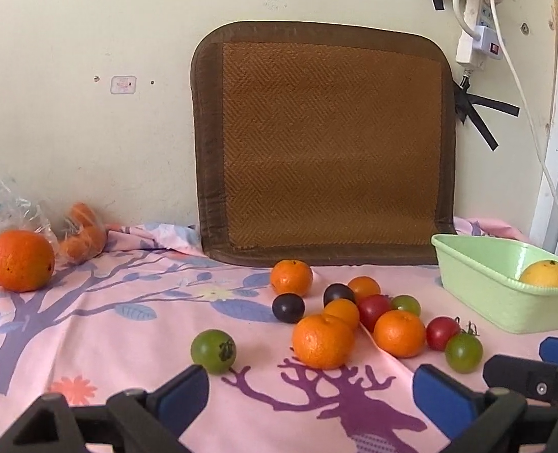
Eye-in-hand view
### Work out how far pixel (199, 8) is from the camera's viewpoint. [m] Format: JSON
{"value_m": 0.437}

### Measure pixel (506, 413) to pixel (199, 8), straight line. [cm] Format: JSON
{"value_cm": 52.3}

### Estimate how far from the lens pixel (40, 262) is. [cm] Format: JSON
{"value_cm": 31.6}

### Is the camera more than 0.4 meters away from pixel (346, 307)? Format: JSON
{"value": false}

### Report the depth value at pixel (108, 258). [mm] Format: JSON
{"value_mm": 431}

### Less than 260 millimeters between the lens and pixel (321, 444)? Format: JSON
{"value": true}

